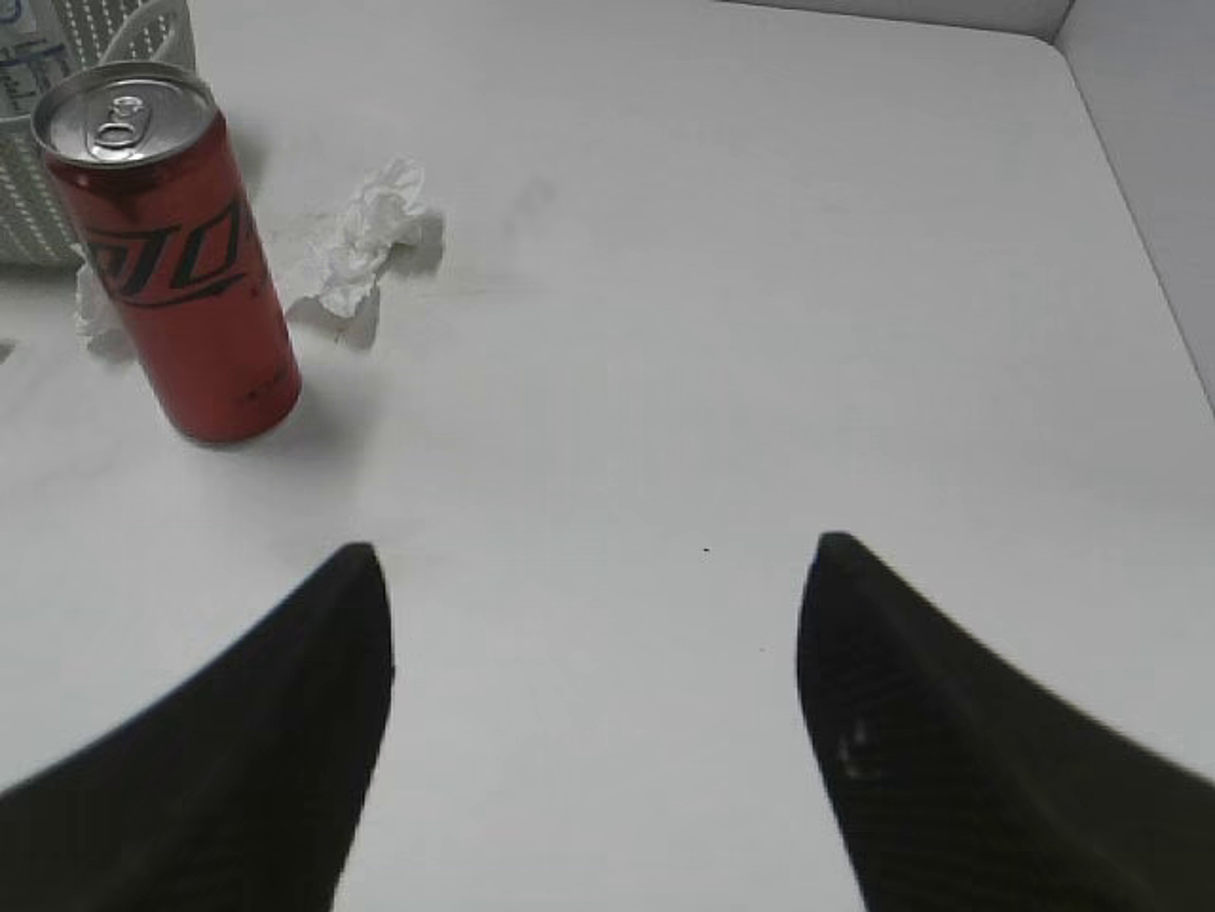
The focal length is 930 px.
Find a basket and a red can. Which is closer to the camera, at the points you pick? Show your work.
Basket: pixel (162, 29), depth ~ 45.2 cm
Red can: pixel (133, 133), depth ~ 27.8 cm
Depths: 27.8 < 45.2
Closer to the camera: red can
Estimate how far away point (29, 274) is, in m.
0.429
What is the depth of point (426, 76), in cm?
55.1
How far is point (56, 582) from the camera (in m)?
0.336
